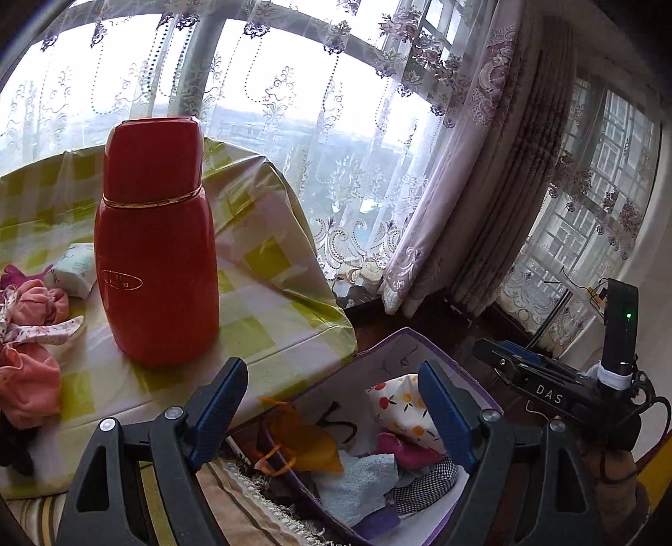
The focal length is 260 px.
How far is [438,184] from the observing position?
0.957 metres

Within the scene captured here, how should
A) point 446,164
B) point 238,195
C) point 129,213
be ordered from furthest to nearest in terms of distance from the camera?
1. point 446,164
2. point 238,195
3. point 129,213

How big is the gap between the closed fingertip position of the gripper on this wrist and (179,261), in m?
0.141

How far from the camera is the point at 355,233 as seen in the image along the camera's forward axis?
1.109m

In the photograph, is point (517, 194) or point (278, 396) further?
point (517, 194)

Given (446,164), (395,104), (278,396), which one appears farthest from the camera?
(446,164)

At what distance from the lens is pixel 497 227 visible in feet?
4.276

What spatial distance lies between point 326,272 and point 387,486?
34.52 inches

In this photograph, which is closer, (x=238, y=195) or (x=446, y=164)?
(x=238, y=195)

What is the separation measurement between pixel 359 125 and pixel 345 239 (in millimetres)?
454

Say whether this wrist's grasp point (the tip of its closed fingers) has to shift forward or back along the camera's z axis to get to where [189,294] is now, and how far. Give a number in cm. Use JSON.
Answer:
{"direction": "forward", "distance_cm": 6.9}

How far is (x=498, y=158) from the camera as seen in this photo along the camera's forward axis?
1.078 meters

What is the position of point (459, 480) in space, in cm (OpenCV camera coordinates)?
(18.4, 27.4, 26.3)

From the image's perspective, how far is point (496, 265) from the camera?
1380 millimetres

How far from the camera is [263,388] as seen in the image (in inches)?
9.57

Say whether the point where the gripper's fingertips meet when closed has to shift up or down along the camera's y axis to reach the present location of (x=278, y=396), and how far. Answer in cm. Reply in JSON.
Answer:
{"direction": "down", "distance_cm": 7.3}

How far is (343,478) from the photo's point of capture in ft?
0.803

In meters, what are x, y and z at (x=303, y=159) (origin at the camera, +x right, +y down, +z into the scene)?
(-0.083, -0.385, 0.695)

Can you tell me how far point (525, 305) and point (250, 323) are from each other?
6.410ft

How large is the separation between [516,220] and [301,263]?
1.464 meters

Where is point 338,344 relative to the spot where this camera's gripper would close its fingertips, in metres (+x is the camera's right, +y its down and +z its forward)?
(0.010, 0.034, 0.192)

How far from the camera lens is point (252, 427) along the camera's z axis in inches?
9.39

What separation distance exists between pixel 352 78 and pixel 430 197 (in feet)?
1.993

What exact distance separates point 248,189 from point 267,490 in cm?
40.3

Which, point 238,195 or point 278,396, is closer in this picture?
point 278,396

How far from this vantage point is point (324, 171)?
0.813m

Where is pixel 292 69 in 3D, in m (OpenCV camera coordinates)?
(-0.108, -0.617, 0.523)
